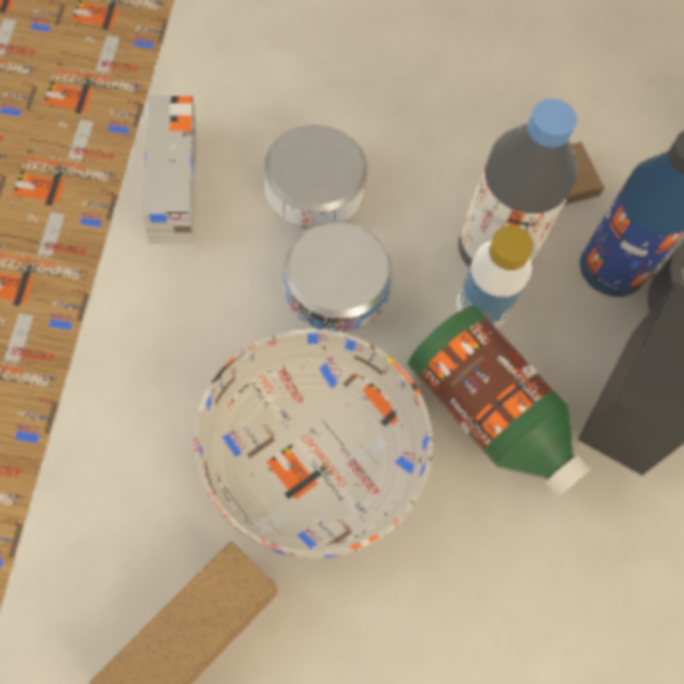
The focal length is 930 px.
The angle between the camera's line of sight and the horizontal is 65°.
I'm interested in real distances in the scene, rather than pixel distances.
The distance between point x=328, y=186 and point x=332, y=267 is 2.9 in.
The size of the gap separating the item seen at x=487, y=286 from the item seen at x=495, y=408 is 0.2 in.
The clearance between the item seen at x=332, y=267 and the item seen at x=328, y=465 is 0.8 in.
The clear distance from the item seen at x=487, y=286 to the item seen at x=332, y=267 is 2.2 in.
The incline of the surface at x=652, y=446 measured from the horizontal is 90°.
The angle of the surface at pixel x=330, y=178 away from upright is 90°.
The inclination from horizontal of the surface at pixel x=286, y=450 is 0°.
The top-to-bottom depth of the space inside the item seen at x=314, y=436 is 1.8 in.
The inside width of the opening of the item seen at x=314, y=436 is 6.4 in.
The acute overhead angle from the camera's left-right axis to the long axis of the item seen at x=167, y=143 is 88°.
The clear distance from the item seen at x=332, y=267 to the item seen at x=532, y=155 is 2.6 in.
